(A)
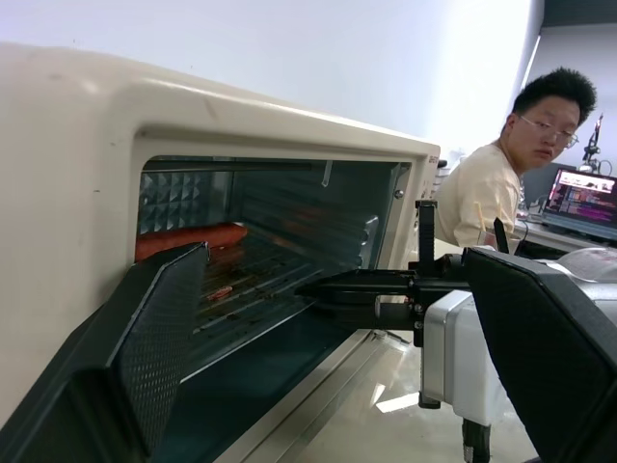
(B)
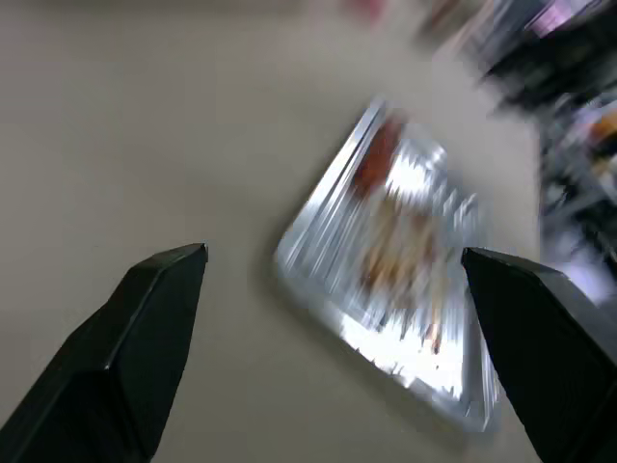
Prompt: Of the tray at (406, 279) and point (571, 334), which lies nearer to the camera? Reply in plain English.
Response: That's point (571, 334).

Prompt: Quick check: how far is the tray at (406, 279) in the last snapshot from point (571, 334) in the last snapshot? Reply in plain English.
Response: Approximately 0.170 m.

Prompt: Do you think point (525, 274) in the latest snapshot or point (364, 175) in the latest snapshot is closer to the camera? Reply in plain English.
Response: Point (525, 274) in the latest snapshot, I think.

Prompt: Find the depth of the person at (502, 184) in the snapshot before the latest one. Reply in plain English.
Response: Looks like 1.055 m.

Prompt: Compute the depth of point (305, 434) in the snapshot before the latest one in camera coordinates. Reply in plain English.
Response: It's roughly 0.232 m from the lens.

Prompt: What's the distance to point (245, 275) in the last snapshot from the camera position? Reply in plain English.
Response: Its depth is about 0.162 m.

